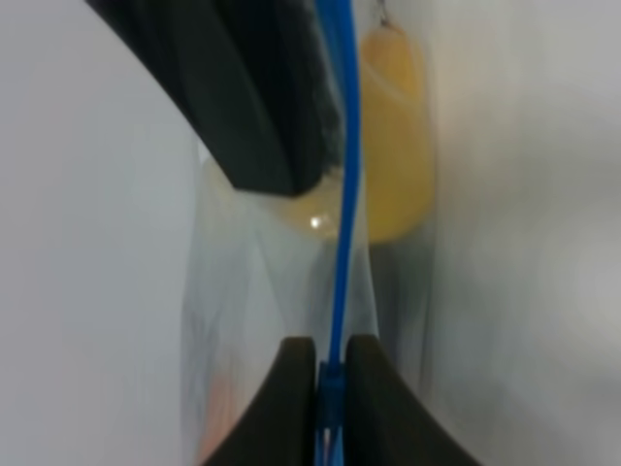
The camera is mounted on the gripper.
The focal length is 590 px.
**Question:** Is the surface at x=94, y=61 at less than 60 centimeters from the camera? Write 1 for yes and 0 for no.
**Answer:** 1

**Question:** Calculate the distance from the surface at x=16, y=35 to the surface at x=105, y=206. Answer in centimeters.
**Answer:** approx 8.4 centimeters

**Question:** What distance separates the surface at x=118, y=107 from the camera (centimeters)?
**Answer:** 25.5 centimeters or so.

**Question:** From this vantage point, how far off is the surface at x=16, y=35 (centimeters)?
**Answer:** That's 26.1 centimeters.

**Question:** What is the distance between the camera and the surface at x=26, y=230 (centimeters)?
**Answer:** Estimated at 27.4 centimeters.

